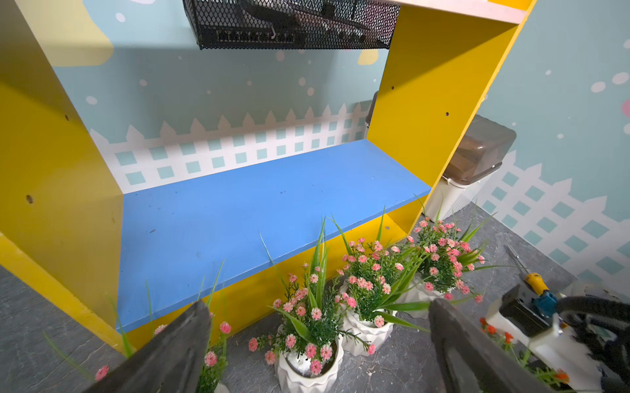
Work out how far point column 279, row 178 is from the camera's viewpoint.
about 40.2 cm
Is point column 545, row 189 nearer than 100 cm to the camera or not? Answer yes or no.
yes
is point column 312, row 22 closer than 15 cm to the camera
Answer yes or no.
no
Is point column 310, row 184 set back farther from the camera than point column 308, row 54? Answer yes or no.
no
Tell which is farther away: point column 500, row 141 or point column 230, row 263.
point column 500, row 141
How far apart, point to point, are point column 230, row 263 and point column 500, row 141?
about 55.3 cm
